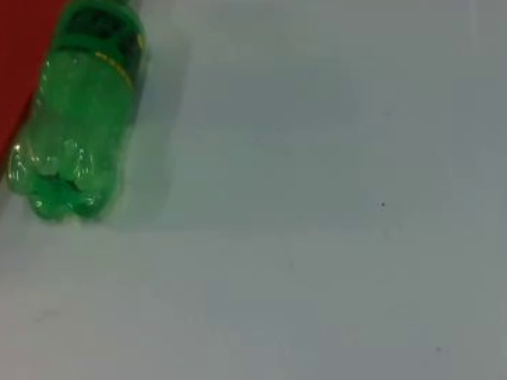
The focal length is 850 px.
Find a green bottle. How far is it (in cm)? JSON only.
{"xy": [69, 147], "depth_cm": 50.8}
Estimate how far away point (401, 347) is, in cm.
46.5
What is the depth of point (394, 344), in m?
0.47
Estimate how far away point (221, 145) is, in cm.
57.6
